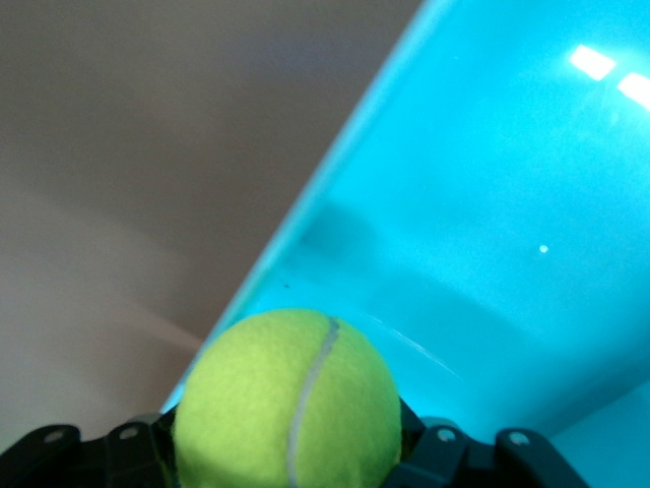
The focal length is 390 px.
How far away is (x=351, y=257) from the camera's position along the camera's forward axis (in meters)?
0.233

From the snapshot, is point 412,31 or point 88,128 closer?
point 412,31

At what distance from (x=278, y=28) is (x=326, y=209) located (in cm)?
9.3

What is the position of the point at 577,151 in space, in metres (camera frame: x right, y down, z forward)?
(0.120, -0.045, 0.187)

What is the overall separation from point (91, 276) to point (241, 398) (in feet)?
0.750

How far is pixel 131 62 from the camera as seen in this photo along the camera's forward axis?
20.2 cm

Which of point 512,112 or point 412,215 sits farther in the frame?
point 412,215

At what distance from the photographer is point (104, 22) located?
196 millimetres

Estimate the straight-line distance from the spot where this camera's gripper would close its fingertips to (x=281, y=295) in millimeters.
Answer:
96

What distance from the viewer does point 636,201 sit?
19.2 centimetres

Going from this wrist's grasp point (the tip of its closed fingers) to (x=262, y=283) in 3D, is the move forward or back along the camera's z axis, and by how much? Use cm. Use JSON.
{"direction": "forward", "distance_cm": 8.6}

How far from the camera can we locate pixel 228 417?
0.097 metres

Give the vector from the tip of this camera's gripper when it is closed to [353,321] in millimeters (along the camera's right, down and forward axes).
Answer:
(28, -11, 91)

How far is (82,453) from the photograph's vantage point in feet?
0.332

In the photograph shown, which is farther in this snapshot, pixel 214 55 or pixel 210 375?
pixel 214 55

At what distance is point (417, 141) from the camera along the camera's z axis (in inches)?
7.73

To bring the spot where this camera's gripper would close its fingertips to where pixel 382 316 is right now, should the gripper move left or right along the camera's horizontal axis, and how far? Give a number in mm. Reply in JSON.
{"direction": "right", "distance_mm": 45}

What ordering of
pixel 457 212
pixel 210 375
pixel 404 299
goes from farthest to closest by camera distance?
pixel 404 299
pixel 457 212
pixel 210 375

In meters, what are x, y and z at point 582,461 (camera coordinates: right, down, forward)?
(0.153, 0.129, 0.234)

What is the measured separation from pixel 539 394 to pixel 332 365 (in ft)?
0.692

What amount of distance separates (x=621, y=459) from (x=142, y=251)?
1.017 feet

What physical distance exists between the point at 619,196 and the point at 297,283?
0.179 m

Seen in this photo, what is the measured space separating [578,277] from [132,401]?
348mm

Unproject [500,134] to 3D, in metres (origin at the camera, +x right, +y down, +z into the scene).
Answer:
(0.083, -0.054, 0.189)

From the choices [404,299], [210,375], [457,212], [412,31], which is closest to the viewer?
[210,375]

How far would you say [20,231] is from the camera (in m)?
0.268

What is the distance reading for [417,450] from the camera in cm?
10.0
